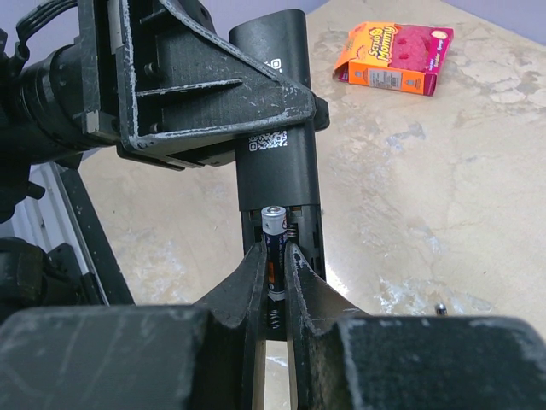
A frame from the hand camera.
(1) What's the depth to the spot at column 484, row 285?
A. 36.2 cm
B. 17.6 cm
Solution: A
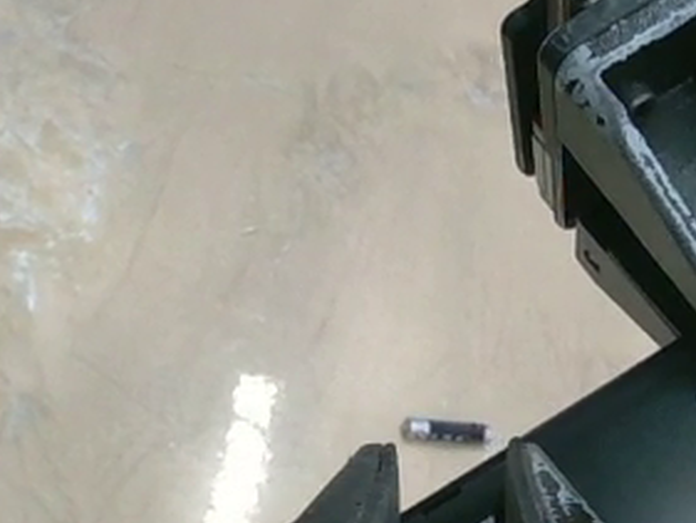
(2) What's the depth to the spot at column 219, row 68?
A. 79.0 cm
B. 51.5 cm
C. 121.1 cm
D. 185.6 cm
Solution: B
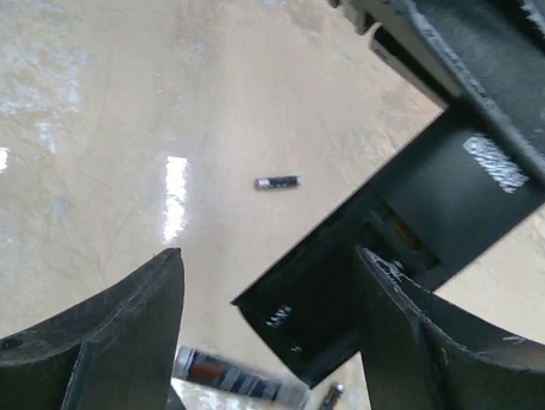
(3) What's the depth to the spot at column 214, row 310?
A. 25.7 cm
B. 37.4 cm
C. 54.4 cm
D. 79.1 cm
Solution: B
